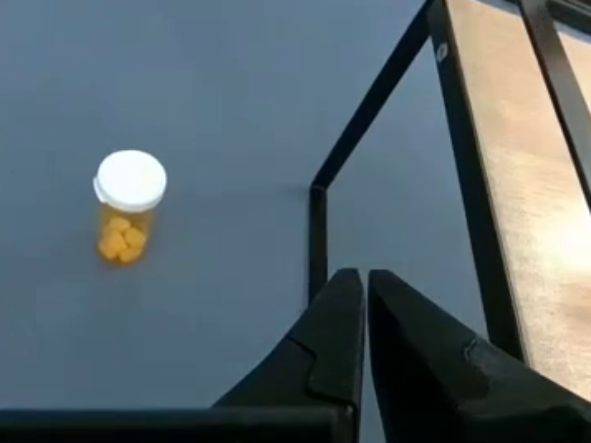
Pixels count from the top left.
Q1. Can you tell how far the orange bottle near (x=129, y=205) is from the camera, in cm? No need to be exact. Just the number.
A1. 21

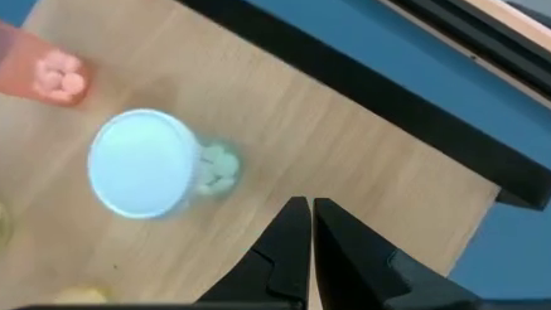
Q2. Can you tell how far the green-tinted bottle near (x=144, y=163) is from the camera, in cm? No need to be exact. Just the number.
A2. 11

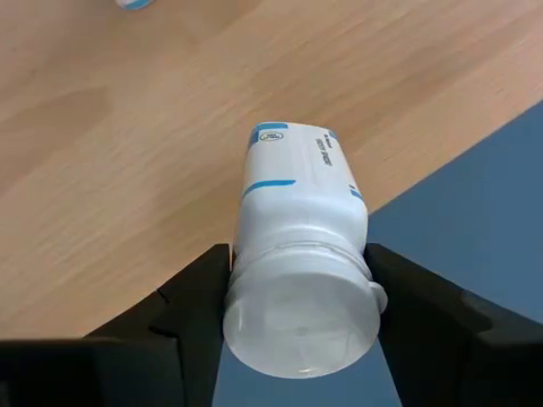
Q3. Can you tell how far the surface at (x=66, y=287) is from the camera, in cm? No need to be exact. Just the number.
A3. 20

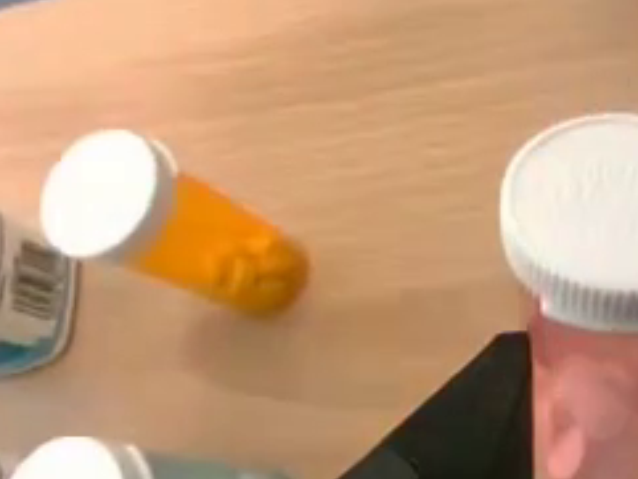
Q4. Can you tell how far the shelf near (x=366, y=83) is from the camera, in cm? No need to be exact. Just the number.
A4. 22

